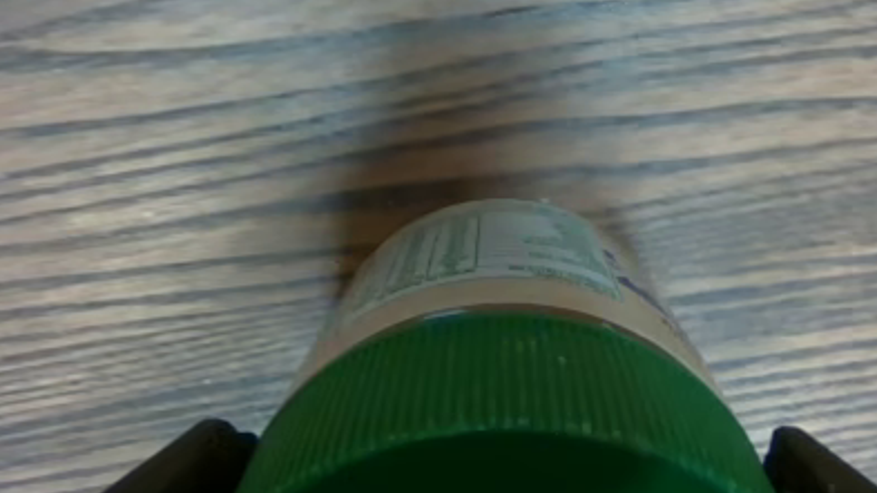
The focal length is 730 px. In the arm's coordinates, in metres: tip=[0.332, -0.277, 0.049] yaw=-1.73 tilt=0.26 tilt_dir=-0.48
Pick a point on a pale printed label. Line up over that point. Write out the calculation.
Pale printed label: at (498, 253)
Spot straight below the gripper: (470, 316)
Gap right in the image ≈ 0.002 m
Gap up in the image ≈ 0.026 m
Image right, in the arm's axes = (cos(yaw), sin(yaw)) = (cos(-1.73), sin(-1.73)) = (-0.159, -0.987)
Image up, in the arm's axes = (-sin(yaw), cos(yaw)) = (0.987, -0.159)
Move = gap right · image right + gap up · image up = 0.002 · (-0.159, -0.987) + 0.026 · (0.987, -0.159) = (0.025, -0.006) m
Target = tip + move = (0.332, -0.277) + (0.025, -0.006) = (0.357, -0.283) m
Length of the move = √(0.025² + (-0.006)²) = 0.026 m
Lined up before moving (within 0.02 m)? 0.026 ≥ 0.02, so no
